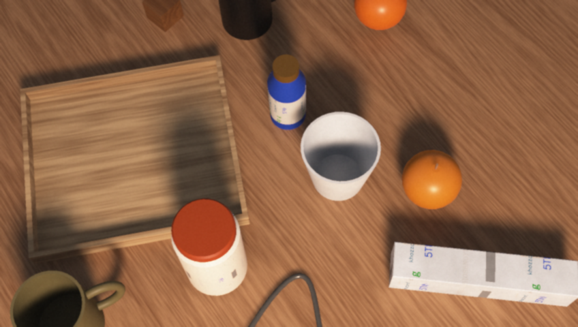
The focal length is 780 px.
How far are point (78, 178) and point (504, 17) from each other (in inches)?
23.14

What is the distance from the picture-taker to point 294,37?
1.023 m

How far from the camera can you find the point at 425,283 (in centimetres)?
84.8

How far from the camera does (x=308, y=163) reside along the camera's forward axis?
0.887m

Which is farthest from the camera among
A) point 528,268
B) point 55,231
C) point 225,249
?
point 55,231

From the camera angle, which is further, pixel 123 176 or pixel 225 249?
pixel 123 176

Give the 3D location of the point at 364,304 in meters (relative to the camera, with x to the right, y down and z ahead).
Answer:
(0.085, 0.158, 0.874)

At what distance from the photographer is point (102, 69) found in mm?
1008

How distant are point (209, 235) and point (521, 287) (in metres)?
0.340

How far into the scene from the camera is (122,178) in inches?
37.02

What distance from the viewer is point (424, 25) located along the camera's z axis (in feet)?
3.368

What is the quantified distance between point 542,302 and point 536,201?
4.89 inches

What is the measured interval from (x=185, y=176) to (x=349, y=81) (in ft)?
0.792

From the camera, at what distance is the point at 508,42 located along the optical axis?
3.323ft

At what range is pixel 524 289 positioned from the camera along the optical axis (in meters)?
0.832

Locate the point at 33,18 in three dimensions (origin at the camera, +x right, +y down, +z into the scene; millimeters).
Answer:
(-343, -196, 1044)

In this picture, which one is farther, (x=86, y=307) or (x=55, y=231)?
(x=55, y=231)

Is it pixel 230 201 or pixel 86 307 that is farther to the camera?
pixel 230 201

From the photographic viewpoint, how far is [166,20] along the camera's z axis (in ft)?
3.327

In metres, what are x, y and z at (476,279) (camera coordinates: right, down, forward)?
(0.203, 0.125, 0.838)

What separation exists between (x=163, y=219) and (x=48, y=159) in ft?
0.549

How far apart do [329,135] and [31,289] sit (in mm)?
372

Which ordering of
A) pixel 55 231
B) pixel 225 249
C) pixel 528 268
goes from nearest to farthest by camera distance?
pixel 225 249, pixel 528 268, pixel 55 231
